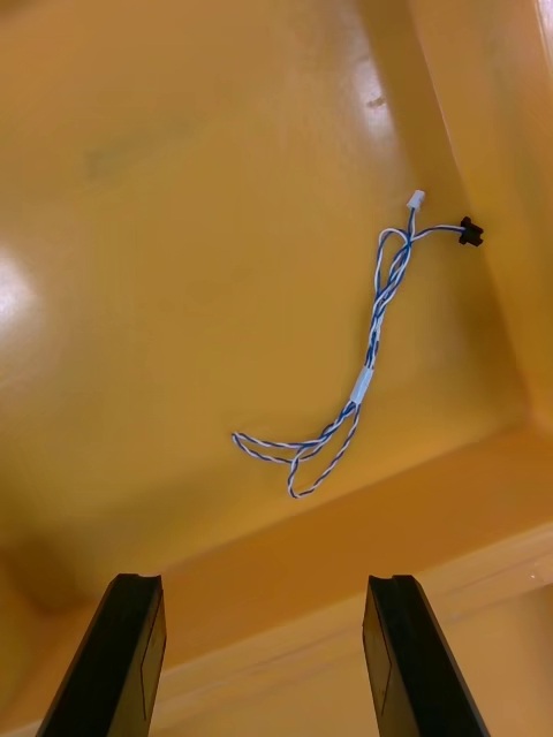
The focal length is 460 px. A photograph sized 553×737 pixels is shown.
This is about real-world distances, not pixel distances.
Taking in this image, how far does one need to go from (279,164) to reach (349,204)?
3.6 centimetres

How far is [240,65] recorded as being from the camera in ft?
0.621

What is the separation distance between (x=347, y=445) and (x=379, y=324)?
0.219 ft

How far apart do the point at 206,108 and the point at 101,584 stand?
0.257 meters

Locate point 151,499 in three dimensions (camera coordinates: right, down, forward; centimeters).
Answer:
(-6.3, 7.2, 24.8)

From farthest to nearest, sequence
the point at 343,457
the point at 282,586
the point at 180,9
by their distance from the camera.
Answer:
the point at 343,457 > the point at 282,586 > the point at 180,9

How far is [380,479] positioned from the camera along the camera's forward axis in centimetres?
25.0

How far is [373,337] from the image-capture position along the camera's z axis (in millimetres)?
225

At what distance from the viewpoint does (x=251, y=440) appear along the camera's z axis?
240 mm

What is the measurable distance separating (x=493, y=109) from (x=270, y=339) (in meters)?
0.133

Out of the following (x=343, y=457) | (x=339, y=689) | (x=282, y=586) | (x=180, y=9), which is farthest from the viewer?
(x=339, y=689)

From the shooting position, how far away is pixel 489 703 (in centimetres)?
30.2

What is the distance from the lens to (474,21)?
16.8cm

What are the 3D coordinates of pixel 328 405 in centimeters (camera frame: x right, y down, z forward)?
(3.2, 2.0, 23.7)

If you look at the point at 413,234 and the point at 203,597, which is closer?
the point at 413,234

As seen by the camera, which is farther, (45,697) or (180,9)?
(45,697)

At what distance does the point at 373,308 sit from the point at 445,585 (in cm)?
12.9

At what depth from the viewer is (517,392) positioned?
239mm

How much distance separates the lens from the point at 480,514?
0.674ft

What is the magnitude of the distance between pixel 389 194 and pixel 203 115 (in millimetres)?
89

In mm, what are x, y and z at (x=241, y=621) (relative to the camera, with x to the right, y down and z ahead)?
(-12, 118, 209)

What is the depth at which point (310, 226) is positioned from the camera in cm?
20.9

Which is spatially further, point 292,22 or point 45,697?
point 45,697
